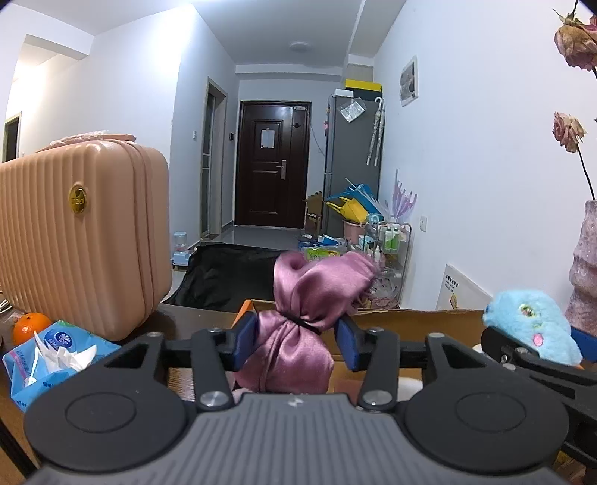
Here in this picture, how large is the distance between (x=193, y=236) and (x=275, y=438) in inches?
131.90

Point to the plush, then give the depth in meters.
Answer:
(529, 328), 0.123 meters

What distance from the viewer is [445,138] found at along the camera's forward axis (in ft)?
4.241

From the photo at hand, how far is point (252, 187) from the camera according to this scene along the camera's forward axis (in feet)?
15.060

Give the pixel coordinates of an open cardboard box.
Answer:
(410, 320)

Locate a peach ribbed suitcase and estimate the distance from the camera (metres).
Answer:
[74,231], 0.226 metres

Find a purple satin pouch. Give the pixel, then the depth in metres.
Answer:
[298, 335], 0.133 metres

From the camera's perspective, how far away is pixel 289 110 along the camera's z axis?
421.0 cm

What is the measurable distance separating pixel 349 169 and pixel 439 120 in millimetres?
1431

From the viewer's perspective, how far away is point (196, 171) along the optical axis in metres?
2.996

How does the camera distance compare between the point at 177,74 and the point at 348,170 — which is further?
the point at 348,170

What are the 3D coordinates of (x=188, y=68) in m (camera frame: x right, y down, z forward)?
(-1.106, -1.840, 2.252)

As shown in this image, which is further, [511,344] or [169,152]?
[169,152]

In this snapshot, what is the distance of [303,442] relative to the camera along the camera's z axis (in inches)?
1.79

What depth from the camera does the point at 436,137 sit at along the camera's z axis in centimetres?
139.7

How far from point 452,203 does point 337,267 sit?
54.11 inches

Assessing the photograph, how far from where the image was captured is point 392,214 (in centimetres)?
222.9

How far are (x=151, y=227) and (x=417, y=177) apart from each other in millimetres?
1791

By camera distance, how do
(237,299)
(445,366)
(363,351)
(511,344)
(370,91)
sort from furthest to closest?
(370,91) > (237,299) > (511,344) > (363,351) > (445,366)

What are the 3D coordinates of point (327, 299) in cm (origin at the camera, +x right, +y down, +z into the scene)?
(1.4, 2.4, 13.1)

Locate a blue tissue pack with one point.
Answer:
[56,354]

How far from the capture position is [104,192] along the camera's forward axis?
8.73 inches

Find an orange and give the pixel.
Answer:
(32, 325)
